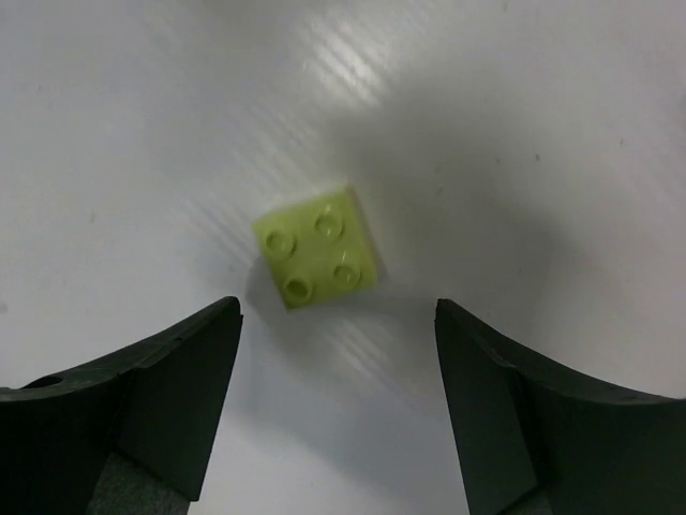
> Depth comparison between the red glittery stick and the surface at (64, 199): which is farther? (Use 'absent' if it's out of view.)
absent
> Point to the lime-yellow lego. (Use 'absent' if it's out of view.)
(318, 261)
